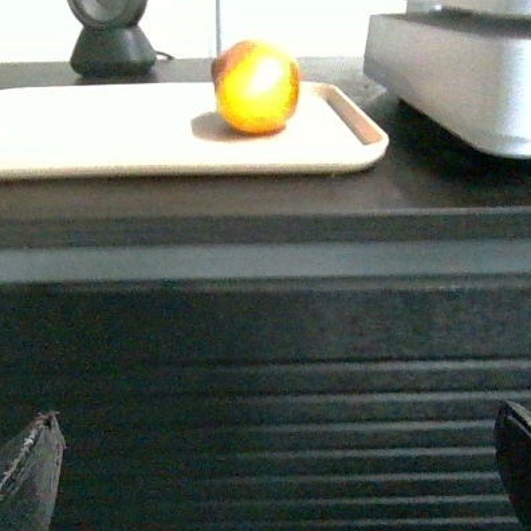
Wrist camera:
To grasp the mango, what opening width is needed?
(A) 2.3 inches (B) 1.1 inches
A
Which is nearest the camera out of the stand and the mango?
(A) the stand (B) the mango
B
